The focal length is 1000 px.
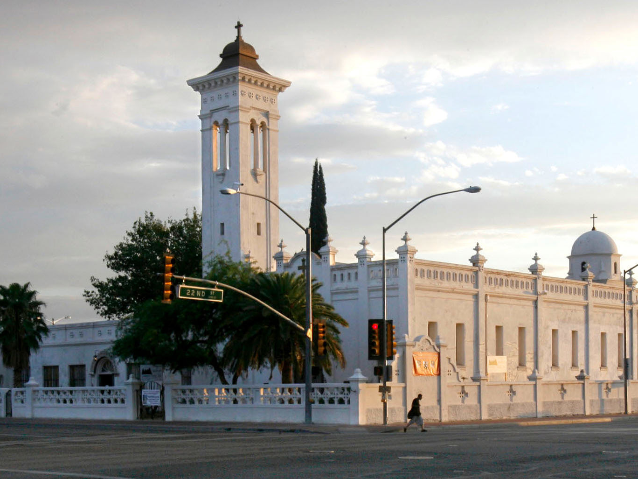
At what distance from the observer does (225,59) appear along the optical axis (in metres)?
59.0

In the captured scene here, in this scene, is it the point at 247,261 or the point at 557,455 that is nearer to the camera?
the point at 557,455

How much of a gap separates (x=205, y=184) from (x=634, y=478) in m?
44.1

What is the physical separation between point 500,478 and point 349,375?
3258 centimetres

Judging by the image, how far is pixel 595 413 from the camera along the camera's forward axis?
51884mm

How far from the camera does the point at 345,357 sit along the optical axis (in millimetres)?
50210

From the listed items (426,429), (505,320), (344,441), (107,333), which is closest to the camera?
(344,441)

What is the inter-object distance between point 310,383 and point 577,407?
725 inches

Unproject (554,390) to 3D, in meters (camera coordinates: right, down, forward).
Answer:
(11.69, 7.46, 49.57)

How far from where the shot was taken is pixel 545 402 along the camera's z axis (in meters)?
48.7

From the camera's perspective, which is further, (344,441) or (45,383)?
(45,383)

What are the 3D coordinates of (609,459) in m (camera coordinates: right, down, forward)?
(6.25, 4.72, 21.51)

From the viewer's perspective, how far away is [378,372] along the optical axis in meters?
38.6

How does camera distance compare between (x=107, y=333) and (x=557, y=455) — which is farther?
(x=107, y=333)

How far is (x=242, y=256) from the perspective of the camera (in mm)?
56915

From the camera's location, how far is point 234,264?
164 feet

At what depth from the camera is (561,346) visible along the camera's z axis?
189ft

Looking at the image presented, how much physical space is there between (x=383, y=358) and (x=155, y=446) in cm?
1257

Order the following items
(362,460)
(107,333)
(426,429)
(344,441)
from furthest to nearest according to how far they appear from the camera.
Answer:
(107,333) → (426,429) → (344,441) → (362,460)

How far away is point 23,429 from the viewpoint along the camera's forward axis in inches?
1620

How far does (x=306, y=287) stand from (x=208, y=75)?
23640 millimetres

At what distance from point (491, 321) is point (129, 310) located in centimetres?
3068

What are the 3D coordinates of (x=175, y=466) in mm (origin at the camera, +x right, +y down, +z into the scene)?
(-2965, 4674, 20478)
